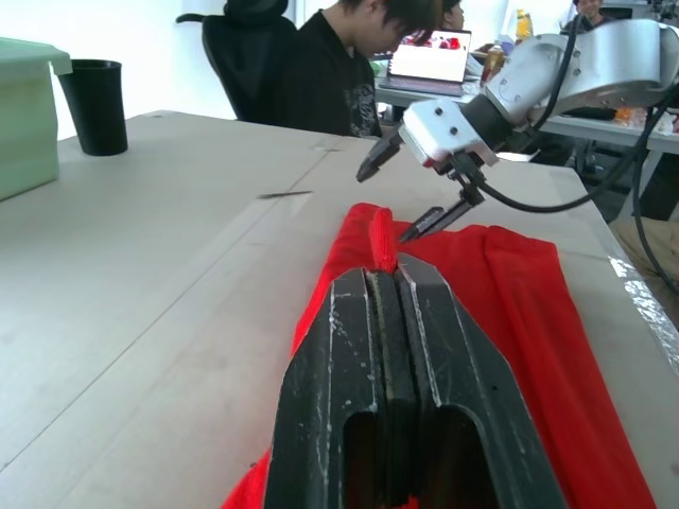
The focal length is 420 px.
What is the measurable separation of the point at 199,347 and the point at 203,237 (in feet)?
0.47

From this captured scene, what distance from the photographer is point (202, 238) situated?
1.240ft

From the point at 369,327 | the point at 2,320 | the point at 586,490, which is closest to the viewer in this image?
the point at 369,327

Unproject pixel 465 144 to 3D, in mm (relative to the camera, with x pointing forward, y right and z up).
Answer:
(295, 88, 76)

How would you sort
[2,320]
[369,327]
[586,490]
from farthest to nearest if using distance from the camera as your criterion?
[2,320] > [586,490] > [369,327]

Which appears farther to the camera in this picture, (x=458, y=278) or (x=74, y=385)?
(x=458, y=278)

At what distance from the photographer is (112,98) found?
0.52 m

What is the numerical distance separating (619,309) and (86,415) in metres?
0.37

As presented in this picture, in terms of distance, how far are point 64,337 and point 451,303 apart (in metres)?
0.28

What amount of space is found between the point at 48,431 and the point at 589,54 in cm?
40.2

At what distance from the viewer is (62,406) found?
218mm

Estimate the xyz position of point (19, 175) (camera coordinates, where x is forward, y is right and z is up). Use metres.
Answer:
(0.406, -0.316, 0.076)

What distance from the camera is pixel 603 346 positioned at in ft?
0.93

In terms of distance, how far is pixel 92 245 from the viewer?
0.36 meters

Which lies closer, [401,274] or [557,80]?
[401,274]

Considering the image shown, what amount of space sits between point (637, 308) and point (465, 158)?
7.34 inches

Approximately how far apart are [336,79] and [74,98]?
63.7 centimetres

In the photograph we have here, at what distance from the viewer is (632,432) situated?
225 mm

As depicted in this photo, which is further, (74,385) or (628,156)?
(628,156)

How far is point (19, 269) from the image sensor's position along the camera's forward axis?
0.32 m

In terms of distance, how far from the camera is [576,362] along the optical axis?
0.869 feet

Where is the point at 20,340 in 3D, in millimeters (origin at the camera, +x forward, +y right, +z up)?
(257, -199, -55)

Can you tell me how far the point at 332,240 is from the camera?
384 mm
